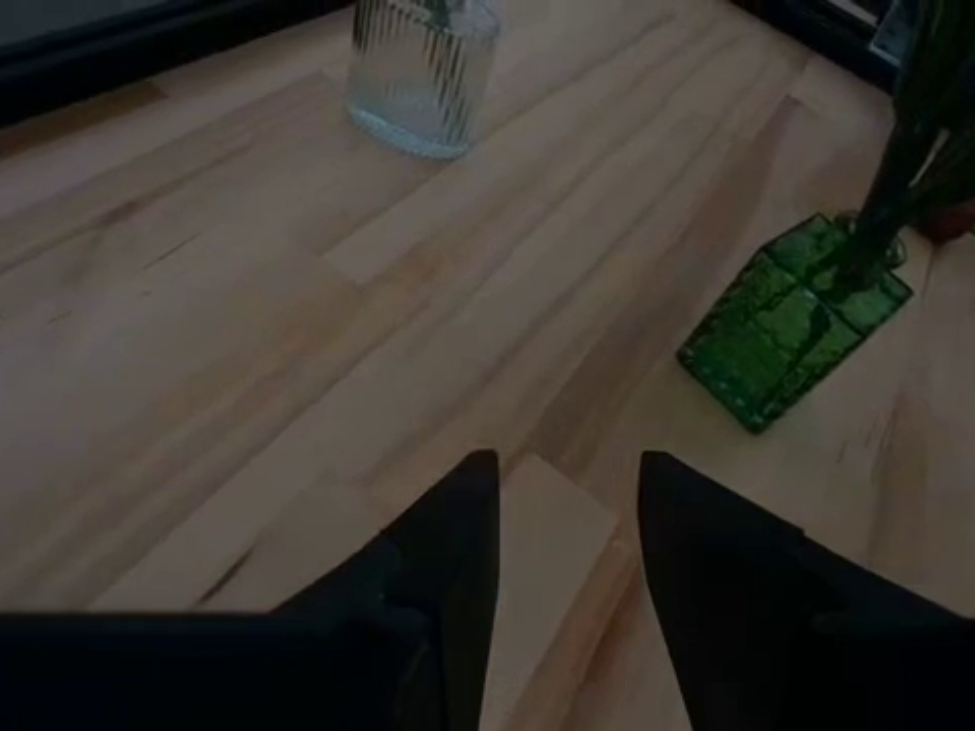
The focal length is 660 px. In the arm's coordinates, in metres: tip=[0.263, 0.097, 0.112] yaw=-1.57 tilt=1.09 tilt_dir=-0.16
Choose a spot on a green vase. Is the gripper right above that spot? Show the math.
Green vase: pixel (783, 327)
Going straight down, the gripper lands at: (431, 684)
Offset right in the picture ~ 0.119 m
Offset up in the picture ~ 0.128 m
Picture right, in the arm's axes = (cos(yaw), sin(yaw)) = (cos(-1.57), sin(-1.57)) = (0.001, -1.000)
Picture up, in the arm's axes = (-sin(yaw), cos(yaw)) = (1.000, 0.001)
Move = offset right * picture right + offset up * picture up = 0.119 * (0.001, -1.000) + 0.128 * (1.000, 0.001) = (0.128, -0.119) m
Target = tip + move = (0.263, 0.097) + (0.128, -0.119) = (0.391, -0.022) m
Length of the move = sqrt(0.128**2 + (-0.119)**2) = 0.175 m
Lined up (within 0.02 m)? 0.175 >= 0.02, so no
